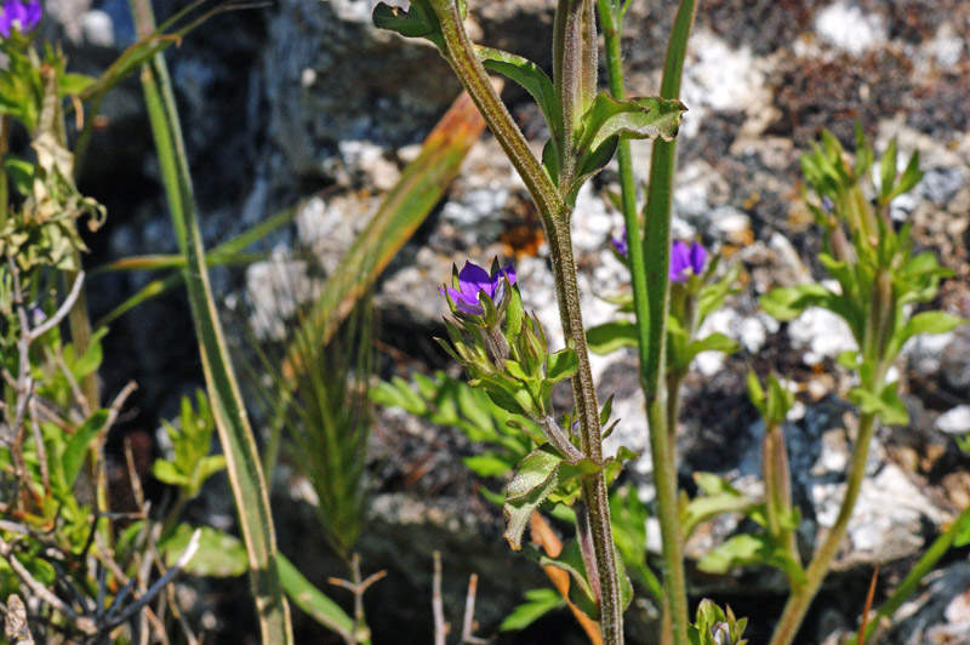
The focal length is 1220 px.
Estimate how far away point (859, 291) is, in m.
0.296
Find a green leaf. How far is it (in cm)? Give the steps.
Position in the image: (621, 127)
Endpoints: (577, 153), (675, 100)
Size in pixels = sqrt((675 - 577)**2 + (153 - 100)**2) = 111 px
Physical size ~ 1.8 cm
Distance from the camera = focal length * physical size / size in pixels = 1220 * 1.8 / 111 = 19.8 cm
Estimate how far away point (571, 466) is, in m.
0.208
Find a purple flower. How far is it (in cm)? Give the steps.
Position in the image: (478, 286)
Endpoints: (451, 300), (514, 269)
Size in pixels = sqrt((514 - 451)**2 + (300 - 269)**2) = 70 px
Physical size ~ 1.2 cm
Distance from the camera = focal length * physical size / size in pixels = 1220 * 1.2 / 70 = 20.9 cm
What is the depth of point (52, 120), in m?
0.306
